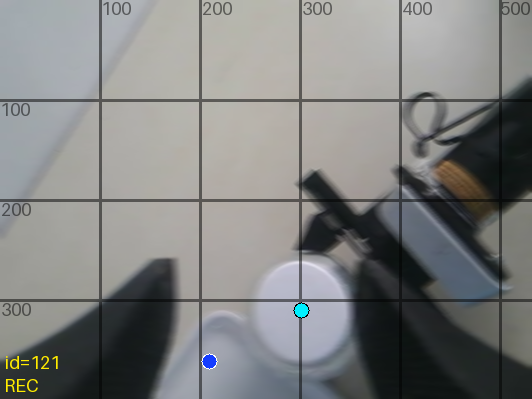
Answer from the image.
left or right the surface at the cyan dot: right
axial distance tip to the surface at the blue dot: 8 in
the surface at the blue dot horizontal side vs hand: left
